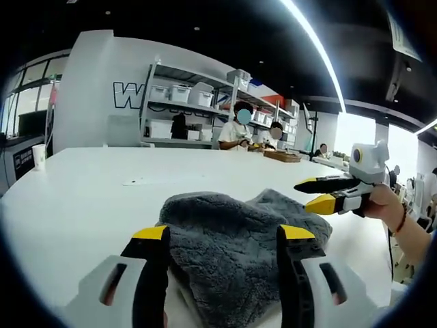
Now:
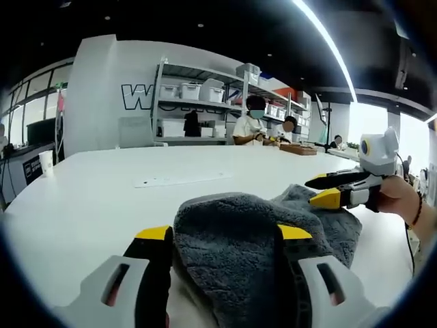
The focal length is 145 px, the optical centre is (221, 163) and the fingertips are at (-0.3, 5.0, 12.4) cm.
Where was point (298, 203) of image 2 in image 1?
[270, 206]
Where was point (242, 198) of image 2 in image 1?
[216, 196]
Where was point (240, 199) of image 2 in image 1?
[214, 197]
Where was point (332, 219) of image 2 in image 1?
[300, 220]
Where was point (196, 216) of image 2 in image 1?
[178, 209]
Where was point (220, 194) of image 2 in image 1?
[198, 192]
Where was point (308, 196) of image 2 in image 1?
[281, 200]
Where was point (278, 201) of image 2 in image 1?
[252, 203]
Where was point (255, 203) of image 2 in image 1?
[226, 202]
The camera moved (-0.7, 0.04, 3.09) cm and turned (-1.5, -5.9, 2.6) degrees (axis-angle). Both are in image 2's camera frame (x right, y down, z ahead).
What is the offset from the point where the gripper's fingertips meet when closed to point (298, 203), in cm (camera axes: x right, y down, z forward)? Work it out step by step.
Match in image 1: (270, 206)
Lens distortion: too large to triangulate
Depth by eye ≈ 19.5 cm
Right of the camera ≈ 12.0 cm
Down from the camera ≈ 6.2 cm
From the fingertips = (right, down, depth) - fingertips = (12.0, 6.2, 19.5) - (-0.3, 5.0, 12.4) = (12.3, 1.2, 7.1) cm
Between the fingers? no
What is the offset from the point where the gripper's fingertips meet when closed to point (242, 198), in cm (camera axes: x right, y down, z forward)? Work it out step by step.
Match in image 1: (216, 196)
Lens distortion: small
Corrected for the turn = (216, 196) rotated by (1.5, 5.9, -2.6) degrees = (232, 192)
Shift in x = 232 - 242 = -10 px
Pixels from centre = 232 - 221 = 11 px
Depth = (focal length * move right - pixels from centre * move ahead) / shift = (145 * (-0.7) - 11 * 3.09) / (-10) = (-101.5 - 33.99) / (-10) = -135.49 / (-10) = 13.5 cm
Right of the camera = (x - centre x) * depth / focal length = (242 - 221) * 13.5 / 145 = 2.0 cm
Down from the camera = (y - centre y) * depth / focal length = (198 - 163) * 13.5 / 145 = 3.3 cm
From the fingertips = (right, down, depth) - fingertips = (2.0, 3.3, 13.5) - (-0.3, 5.0, 12.4) = (2.3, -1.7, 1.1) cm
Between the fingers? maybe
